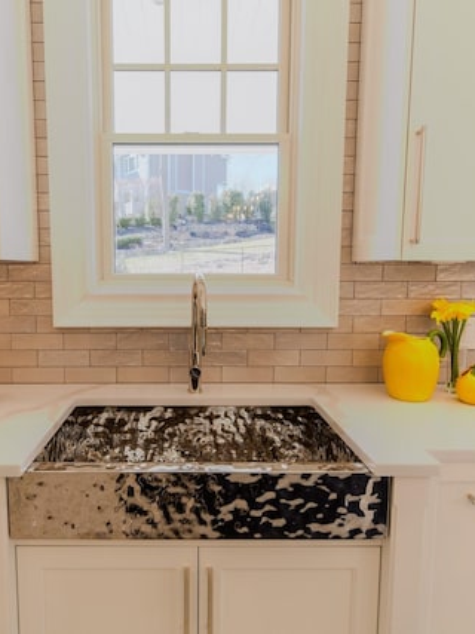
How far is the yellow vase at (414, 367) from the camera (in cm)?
145.0
